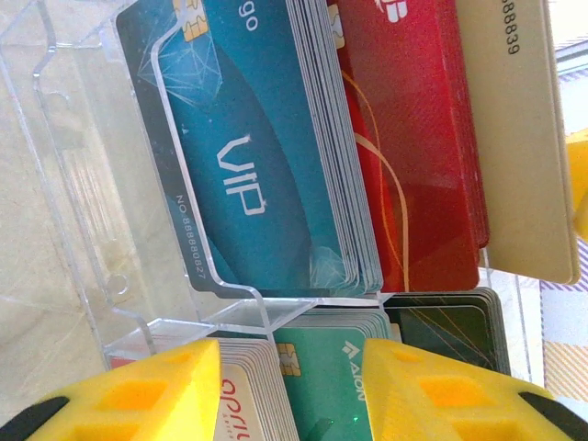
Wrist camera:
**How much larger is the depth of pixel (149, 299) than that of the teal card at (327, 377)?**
~0.027 m

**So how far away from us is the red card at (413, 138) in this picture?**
~0.090 m

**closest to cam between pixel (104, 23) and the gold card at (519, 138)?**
The gold card at (519, 138)

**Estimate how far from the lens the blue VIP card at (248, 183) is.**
~0.096 m

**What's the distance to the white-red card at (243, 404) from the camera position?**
~0.098 m

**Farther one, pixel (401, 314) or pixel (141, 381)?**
Pixel (401, 314)

